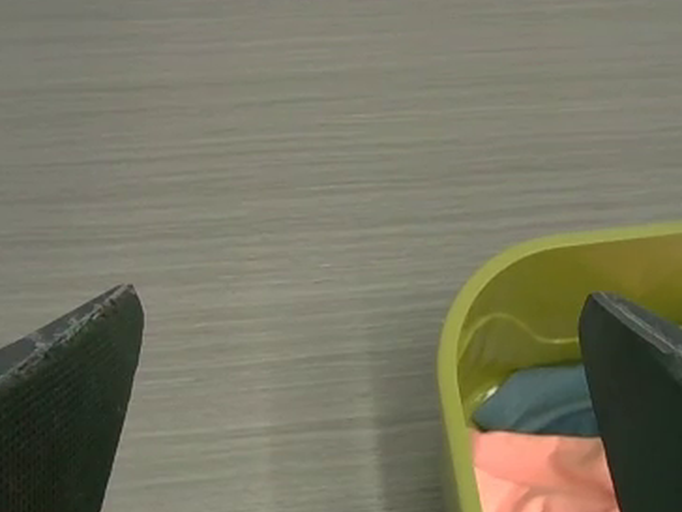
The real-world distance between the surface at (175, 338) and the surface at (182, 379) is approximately 31 millimeters.
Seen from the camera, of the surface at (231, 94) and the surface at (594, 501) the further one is the surface at (231, 94).
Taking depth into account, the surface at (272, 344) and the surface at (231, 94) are 236 millimeters apart.
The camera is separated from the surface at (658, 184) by 583 millimeters.
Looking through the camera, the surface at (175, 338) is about 518 millimeters away.
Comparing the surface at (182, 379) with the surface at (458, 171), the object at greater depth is the surface at (458, 171).
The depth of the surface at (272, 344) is 514 millimeters.
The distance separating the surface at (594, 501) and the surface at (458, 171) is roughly 289 millimeters.
